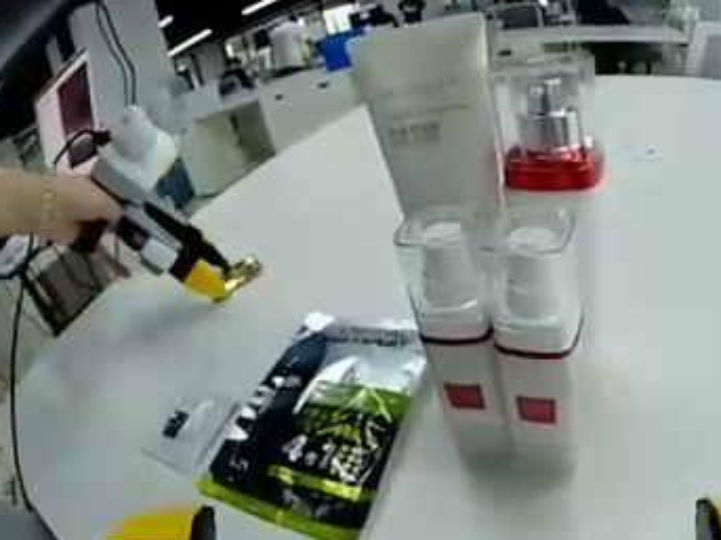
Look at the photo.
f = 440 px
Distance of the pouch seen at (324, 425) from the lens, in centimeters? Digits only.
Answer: 24.8
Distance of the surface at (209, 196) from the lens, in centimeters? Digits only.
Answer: 377.3
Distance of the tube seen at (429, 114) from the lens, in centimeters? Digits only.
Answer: 17.6
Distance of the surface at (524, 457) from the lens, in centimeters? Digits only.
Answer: 17.1
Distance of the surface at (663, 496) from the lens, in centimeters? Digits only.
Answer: 14.2
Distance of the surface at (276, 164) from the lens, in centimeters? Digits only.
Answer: 86.4
